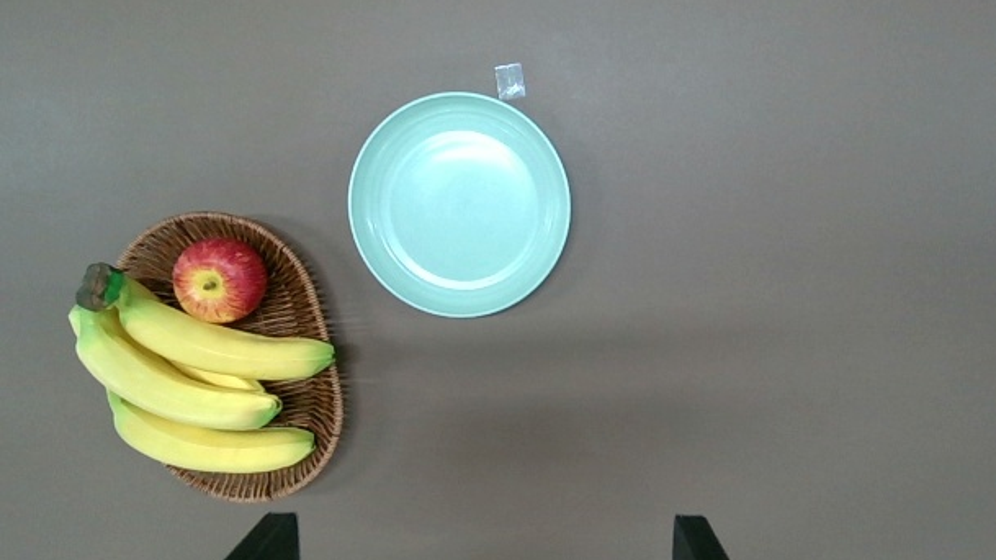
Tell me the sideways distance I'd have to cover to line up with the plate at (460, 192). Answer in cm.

left 5.2

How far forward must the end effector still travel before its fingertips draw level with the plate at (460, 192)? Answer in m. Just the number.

0.425

